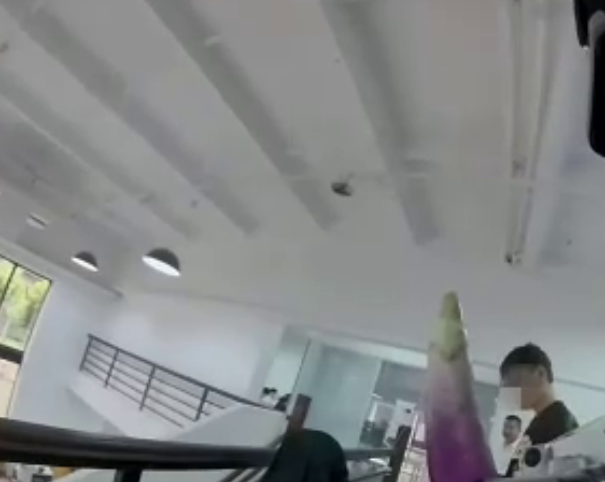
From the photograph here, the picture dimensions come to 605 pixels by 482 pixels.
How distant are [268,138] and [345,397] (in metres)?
3.16

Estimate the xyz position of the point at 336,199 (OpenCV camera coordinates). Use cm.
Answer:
(36.3, -46.1, 368.6)

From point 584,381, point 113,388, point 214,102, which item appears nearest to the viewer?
point 584,381

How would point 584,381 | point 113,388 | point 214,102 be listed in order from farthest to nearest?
point 113,388, point 214,102, point 584,381

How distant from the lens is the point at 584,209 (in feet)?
7.01

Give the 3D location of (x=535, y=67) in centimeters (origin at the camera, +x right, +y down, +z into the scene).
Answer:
(119.3, -106.8, 155.7)

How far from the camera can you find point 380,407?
365.5 cm

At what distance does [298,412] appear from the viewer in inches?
113.98

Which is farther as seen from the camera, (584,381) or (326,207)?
(326,207)

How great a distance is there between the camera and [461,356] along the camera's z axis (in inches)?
7.20

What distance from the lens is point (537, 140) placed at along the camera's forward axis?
1.85m

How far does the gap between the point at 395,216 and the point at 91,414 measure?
5201 mm

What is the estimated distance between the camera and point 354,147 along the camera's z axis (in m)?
3.05

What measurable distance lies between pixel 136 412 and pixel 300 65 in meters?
4.65

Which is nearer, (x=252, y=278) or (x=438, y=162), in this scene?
(x=438, y=162)

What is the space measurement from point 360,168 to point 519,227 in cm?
156.8

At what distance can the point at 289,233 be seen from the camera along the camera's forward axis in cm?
455.9

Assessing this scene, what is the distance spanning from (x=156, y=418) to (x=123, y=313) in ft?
6.70

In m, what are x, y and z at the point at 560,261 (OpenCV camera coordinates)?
(2.505, 0.047, 2.642)

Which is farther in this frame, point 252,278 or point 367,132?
point 252,278

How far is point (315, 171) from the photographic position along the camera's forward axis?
11.473 ft

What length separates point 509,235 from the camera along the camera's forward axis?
2694 millimetres

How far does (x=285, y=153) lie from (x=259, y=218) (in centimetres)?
124.8
